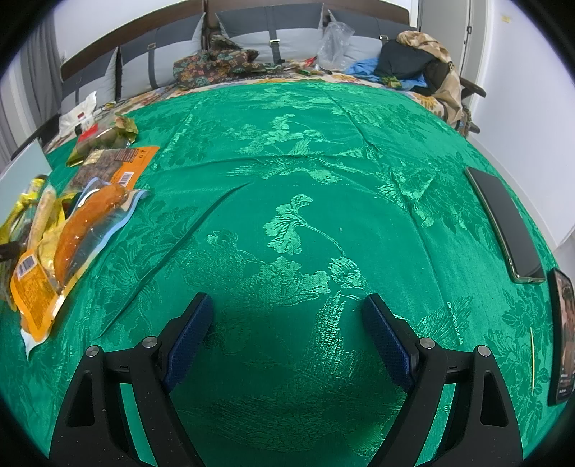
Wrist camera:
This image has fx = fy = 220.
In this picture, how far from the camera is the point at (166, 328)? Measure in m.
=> 0.08 metres
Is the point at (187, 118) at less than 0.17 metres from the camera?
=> no
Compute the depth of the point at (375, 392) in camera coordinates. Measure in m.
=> 0.08 metres
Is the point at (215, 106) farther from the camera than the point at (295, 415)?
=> yes
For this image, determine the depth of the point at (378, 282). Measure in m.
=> 0.12 metres
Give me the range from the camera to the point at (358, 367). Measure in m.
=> 0.09 metres
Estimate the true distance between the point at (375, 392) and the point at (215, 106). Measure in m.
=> 0.40 metres
